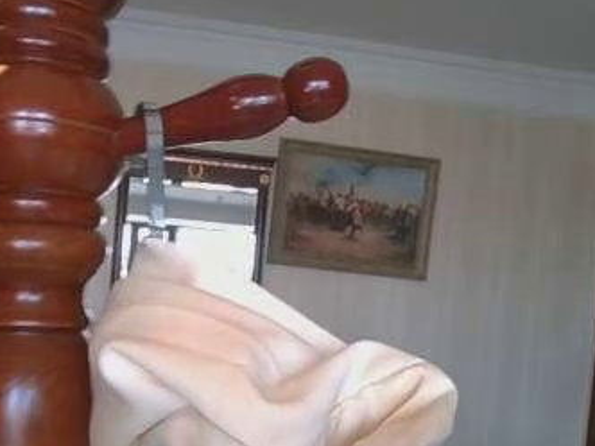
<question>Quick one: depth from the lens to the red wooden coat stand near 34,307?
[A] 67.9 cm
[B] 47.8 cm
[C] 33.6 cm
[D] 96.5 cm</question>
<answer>[C] 33.6 cm</answer>
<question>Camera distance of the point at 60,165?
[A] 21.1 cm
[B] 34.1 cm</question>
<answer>[B] 34.1 cm</answer>
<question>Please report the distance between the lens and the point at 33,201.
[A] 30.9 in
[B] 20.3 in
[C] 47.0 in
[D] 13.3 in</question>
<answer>[D] 13.3 in</answer>
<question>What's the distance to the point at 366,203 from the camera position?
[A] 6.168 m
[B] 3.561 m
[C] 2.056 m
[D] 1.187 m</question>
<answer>[B] 3.561 m</answer>
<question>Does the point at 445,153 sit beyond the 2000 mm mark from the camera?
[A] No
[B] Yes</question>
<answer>[B] Yes</answer>
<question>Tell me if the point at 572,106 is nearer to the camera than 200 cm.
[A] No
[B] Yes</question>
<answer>[A] No</answer>
